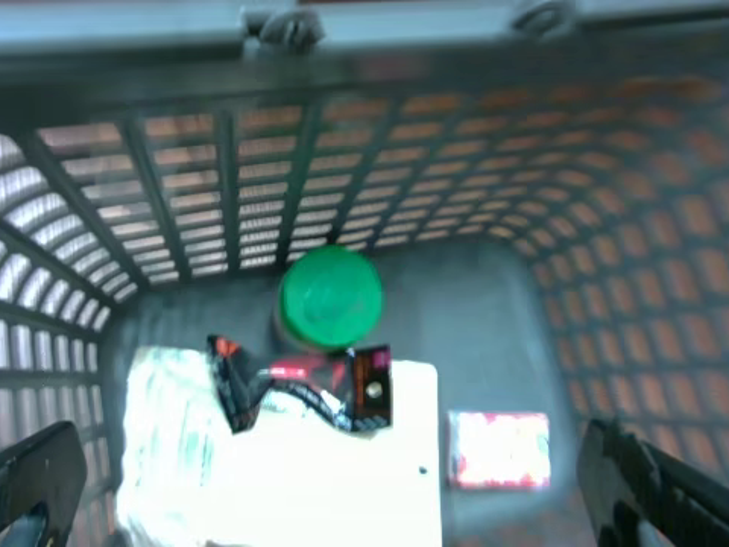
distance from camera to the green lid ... 316 mm.
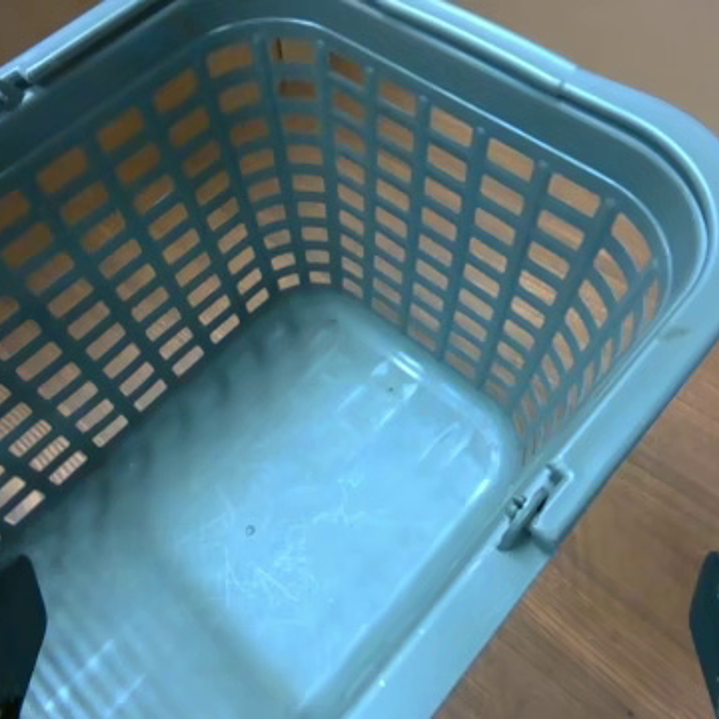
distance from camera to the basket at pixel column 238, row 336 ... 499 mm.
